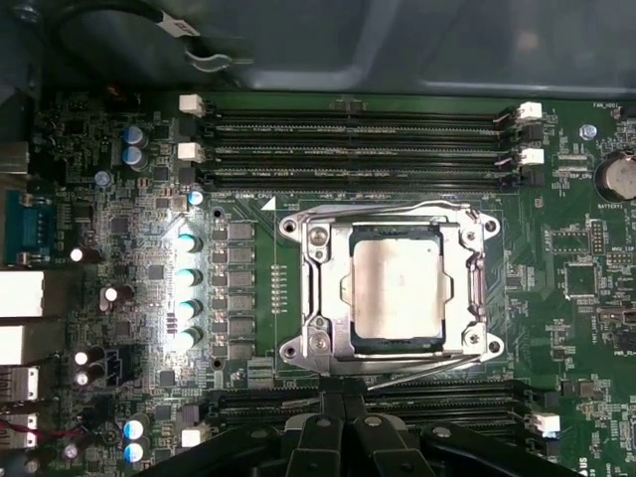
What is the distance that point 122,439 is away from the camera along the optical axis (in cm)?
16.9

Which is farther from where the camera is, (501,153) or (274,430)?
(501,153)

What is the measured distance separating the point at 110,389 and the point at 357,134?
15.8cm

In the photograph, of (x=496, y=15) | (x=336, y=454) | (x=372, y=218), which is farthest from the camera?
(x=372, y=218)

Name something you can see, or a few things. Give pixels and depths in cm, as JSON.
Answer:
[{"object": "cpu", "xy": [397, 290], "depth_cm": 17.4}]

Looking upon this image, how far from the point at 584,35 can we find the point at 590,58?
0.068 ft

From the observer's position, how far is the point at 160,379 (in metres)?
0.172

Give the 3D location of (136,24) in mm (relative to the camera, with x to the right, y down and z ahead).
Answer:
(-62, -76, 135)

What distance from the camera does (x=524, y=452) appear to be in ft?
0.316

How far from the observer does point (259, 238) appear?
179 mm

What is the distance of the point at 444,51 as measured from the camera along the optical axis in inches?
6.12

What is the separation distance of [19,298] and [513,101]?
22.8 cm

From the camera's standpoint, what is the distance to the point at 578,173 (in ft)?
0.633

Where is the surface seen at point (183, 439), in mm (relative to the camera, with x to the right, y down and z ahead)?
(-52, 77, 154)

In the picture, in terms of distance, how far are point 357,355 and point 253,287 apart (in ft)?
0.180

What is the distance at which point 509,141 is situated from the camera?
181 millimetres

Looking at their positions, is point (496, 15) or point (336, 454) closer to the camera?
point (336, 454)

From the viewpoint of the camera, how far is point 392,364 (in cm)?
18.0
